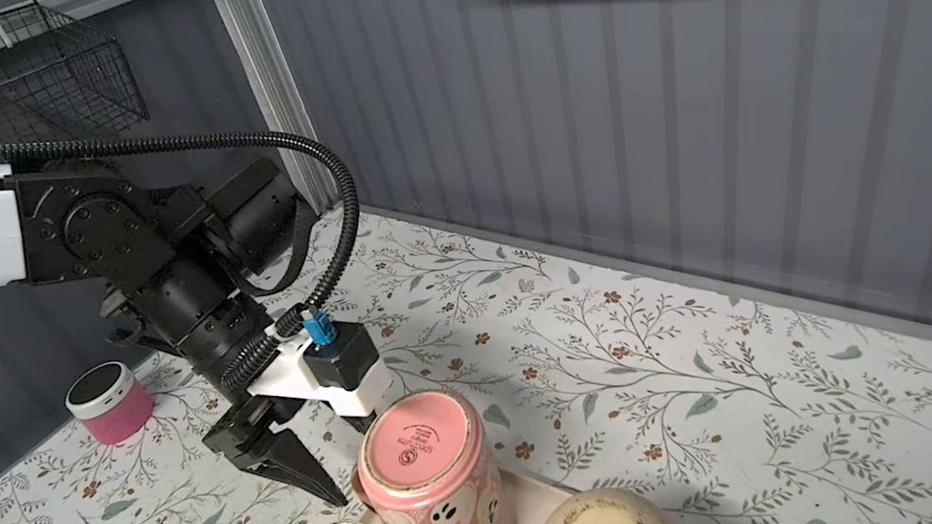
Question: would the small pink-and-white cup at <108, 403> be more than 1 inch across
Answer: yes

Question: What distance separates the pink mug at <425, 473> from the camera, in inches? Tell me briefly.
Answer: 13.9 inches or so.

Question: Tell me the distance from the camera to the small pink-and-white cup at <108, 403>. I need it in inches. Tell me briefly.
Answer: It's 23.1 inches away.

